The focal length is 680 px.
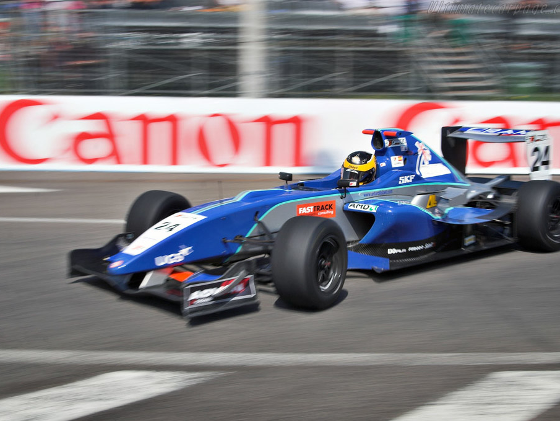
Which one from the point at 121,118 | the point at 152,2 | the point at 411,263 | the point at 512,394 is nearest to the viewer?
the point at 512,394

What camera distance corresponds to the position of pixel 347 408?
342 centimetres

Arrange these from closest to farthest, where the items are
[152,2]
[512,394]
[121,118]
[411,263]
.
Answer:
[512,394]
[411,263]
[121,118]
[152,2]

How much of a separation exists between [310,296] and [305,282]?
0.39 ft

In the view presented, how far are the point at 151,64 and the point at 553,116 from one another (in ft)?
22.9

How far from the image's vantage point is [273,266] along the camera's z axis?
467cm

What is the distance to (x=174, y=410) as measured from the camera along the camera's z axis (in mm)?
3383

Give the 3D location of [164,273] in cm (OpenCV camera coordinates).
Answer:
(-81, 44, 477)

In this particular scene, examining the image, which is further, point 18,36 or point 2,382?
point 18,36

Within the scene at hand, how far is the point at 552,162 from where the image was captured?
11.4 m

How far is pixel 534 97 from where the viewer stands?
12599 mm

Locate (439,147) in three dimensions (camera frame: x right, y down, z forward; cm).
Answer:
(273, -107, 1170)

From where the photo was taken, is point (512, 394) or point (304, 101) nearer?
point (512, 394)

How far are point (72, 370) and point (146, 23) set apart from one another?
10.5 metres

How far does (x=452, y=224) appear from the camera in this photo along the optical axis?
599 centimetres

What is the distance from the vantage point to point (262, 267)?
17.1 ft

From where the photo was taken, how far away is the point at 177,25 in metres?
13.5

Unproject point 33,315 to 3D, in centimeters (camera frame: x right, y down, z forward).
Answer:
(-173, 73, 473)

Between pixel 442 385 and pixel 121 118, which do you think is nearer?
pixel 442 385

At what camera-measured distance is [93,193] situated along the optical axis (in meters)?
9.67

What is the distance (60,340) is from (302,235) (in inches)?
67.2

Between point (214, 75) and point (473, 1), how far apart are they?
19.2 ft

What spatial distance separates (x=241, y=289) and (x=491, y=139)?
3634 mm
